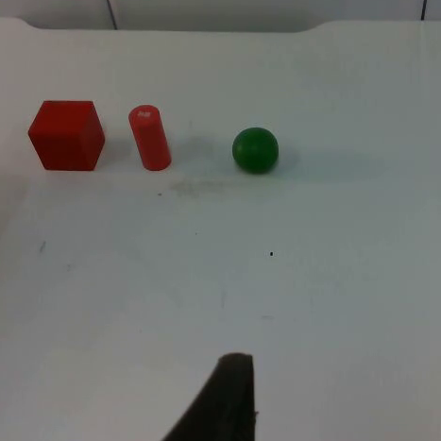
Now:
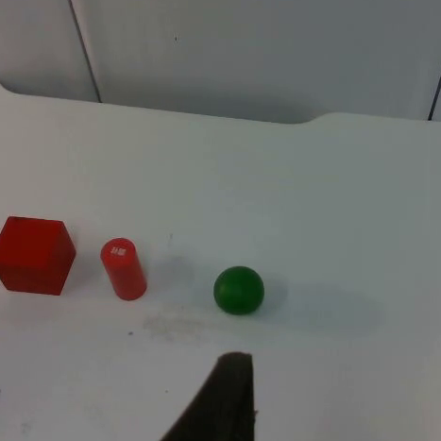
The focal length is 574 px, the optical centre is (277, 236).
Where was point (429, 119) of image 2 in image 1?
[421, 19]
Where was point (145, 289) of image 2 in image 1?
[170, 162]
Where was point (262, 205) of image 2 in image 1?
[271, 94]
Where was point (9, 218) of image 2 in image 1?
[44, 102]
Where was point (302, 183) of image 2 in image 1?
[307, 76]
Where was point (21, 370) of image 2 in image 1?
[63, 227]
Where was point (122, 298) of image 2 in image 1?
[149, 170]
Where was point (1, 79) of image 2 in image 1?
[27, 19]
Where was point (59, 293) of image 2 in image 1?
[92, 169]
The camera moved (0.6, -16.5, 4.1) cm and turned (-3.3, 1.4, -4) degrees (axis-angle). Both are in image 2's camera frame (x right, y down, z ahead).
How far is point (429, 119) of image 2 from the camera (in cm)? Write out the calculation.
Same point in image 1: (421, 19)
Lens distortion: small
Without the rotation = (421, 19) rotated by (3.3, -1.4, 4) degrees = (426, -8)
Shift in y = -8 - 119 = -127 px
Pixels from centre = -8 - 236 = -244 px
Depth = (focal length * move down - pixels from centre * move ahead) / shift = (574 * (-16.5) - (-244) * 4.1) / (-127) = (-9471 - (-1000.4)) / (-127) = -8470.6 / (-127) = 66.7 cm
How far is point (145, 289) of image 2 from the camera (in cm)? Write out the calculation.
Same point in image 1: (170, 162)
Lens distortion: small
Without the rotation = (170, 162) rotated by (3.3, -1.4, 4) degrees = (161, 120)
Shift in y = 120 - 289 = -169 px
Pixels from centre = 120 - 236 = -116 px
Depth = (focal length * move down - pixels from centre * move ahead) / shift = (574 * (-16.5) - (-116) * 4.1) / (-169) = (-9471 - (-475.6)) / (-169) = -8995.4 / (-169) = 53.2 cm
